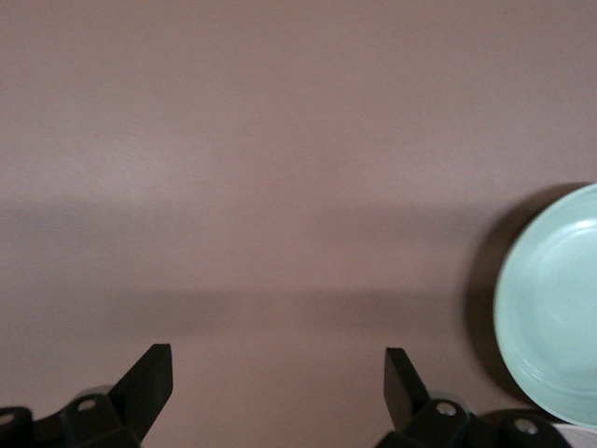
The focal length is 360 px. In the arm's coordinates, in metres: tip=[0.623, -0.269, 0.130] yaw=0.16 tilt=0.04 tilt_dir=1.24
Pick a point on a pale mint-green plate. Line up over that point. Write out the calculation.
Pale mint-green plate: pixel (546, 291)
Where the gripper would land: (286, 295)
Gap right in the image ≈ 0.211 m
Gap up in the image ≈ -0.001 m
Image right, in the arm's axes = (cos(yaw), sin(yaw)) = (cos(0.16), sin(0.16)) = (0.987, 0.159)
Image up, in the arm's axes = (-sin(yaw), cos(yaw)) = (-0.159, 0.987)
Move = gap right × image right + gap up × image up = 0.211 × (0.987, 0.159) + (-0.001) × (-0.159, 0.987) = (0.208, 0.033) m
Target = tip + move = (0.623, -0.269) + (0.208, 0.033) = (0.831, -0.236) m
Length of the move = √(0.208² + 0.033²) = 0.211 m
Lined up before the move (within 0.02 m)? 0.211 ≥ 0.02, so no
